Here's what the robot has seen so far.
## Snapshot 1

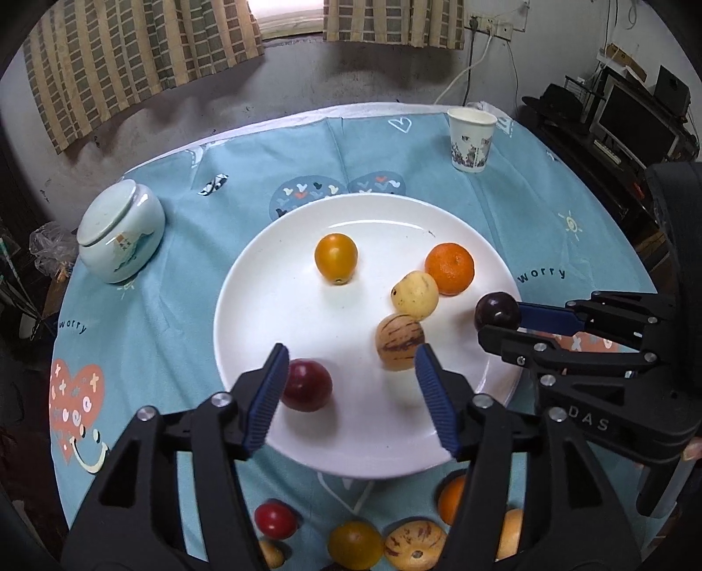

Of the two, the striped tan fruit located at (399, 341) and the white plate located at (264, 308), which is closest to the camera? the striped tan fruit
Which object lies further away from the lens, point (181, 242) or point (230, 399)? point (181, 242)
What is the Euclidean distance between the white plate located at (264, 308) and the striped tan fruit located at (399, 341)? 12.0 cm
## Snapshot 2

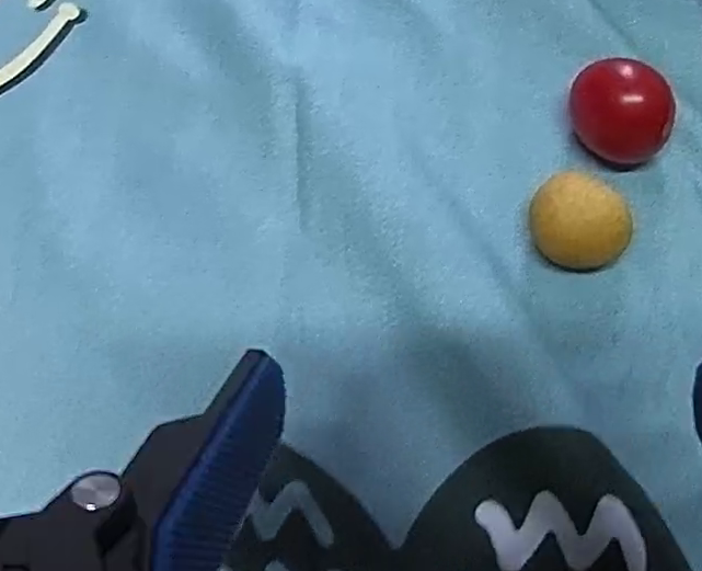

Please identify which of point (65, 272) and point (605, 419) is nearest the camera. point (605, 419)
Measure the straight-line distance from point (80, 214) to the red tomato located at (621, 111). 16.0 cm
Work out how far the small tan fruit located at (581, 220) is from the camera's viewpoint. 16.0 cm
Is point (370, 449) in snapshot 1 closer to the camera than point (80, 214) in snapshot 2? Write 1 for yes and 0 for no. 1
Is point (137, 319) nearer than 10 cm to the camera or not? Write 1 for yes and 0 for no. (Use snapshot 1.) 0
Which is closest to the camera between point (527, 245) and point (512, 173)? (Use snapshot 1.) point (527, 245)
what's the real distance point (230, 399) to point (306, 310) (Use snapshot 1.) 15.5 cm
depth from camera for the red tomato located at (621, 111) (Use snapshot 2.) 16.7 cm
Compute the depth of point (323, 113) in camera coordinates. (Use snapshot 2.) 19.3 cm
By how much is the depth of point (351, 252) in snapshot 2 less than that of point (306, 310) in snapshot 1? 4.8 cm
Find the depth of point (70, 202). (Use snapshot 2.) 19.4 cm
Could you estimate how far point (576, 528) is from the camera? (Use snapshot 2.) 14.8 cm
